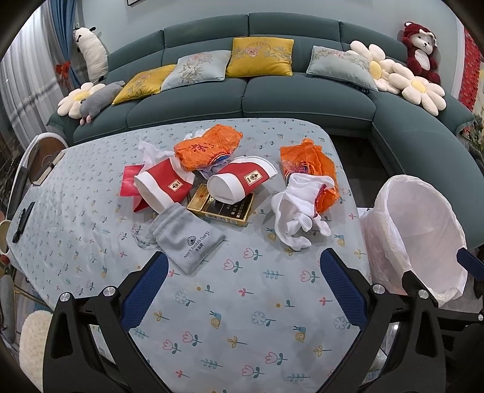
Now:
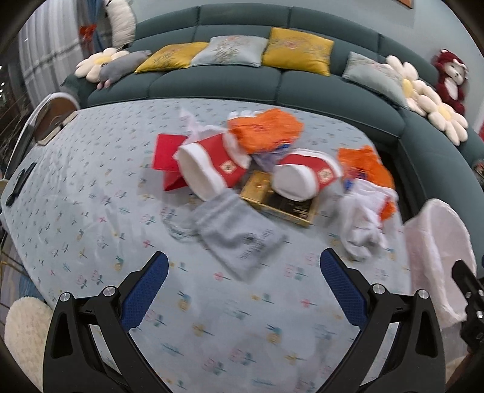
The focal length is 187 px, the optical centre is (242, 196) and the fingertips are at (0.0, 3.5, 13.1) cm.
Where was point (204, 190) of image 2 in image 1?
[156, 207]
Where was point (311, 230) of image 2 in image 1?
[249, 228]
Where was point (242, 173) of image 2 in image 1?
[189, 188]
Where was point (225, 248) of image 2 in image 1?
[175, 250]
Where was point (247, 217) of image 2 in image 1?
[190, 224]
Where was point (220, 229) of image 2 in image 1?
[169, 236]
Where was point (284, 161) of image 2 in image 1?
[219, 171]
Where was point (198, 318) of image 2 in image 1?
[157, 306]
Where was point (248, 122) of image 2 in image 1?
[190, 144]
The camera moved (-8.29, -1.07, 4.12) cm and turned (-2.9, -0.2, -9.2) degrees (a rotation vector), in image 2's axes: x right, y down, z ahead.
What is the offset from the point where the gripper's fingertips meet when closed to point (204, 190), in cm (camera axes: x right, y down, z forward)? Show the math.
In image 1: (156, 207)
Lens distortion: too large to triangulate
Estimated depth ~ 22.5 cm
Right of the camera = (x - centre x) * depth / focal length = (204 - 242) * 22.5 / 187 = -4.6 cm
Down from the camera = (y - centre y) * depth / focal length = (190 - 196) * 22.5 / 187 = -0.7 cm
From the fingertips = (right, down, depth) - fingertips = (-4.6, -0.7, 22.5) - (0.0, 3.5, 13.1) = (-4.6, -4.2, 9.4) cm
Is that point where the fingertips would close? no
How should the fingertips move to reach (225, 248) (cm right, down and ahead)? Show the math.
In image 1: (175, 250)
Lens distortion: too large to triangulate
Estimated depth ~ 19.6 cm
Right of the camera ~ -1.8 cm
Down from the camera ~ 5.7 cm
From the fingertips = (right, down, depth) - fingertips = (-1.8, 5.7, 19.6) - (0.0, 3.5, 13.1) = (-1.8, 2.2, 6.5) cm
Is that point where the fingertips would close? no
